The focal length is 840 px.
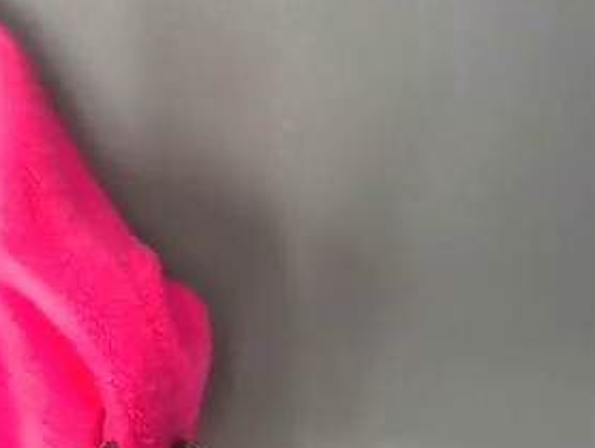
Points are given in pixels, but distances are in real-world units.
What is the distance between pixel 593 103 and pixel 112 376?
0.259 feet

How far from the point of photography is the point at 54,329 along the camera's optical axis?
0.13 metres

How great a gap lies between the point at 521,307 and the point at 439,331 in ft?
0.04

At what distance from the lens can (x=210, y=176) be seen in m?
0.15

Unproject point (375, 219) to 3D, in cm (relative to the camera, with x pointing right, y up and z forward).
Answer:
(1.2, 0.0, 13.9)

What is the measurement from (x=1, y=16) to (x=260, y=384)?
0.278 ft

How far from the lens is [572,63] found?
12.1 cm

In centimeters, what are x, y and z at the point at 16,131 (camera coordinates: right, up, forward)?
(-4.9, 1.6, 14.5)

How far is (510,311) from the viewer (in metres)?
0.13

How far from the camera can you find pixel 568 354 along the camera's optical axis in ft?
0.43

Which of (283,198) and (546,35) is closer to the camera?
(546,35)

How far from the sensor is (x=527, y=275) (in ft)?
0.43

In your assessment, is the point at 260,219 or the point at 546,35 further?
the point at 260,219

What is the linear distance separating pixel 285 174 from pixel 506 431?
56 mm

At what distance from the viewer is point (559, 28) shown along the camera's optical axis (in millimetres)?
121

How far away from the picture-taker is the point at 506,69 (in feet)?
0.41

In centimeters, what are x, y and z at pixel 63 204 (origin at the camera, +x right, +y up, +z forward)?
(-4.0, 0.3, 14.2)

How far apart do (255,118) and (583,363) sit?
0.06 meters

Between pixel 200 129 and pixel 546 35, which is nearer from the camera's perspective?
pixel 546 35

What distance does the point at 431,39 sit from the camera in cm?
12.8
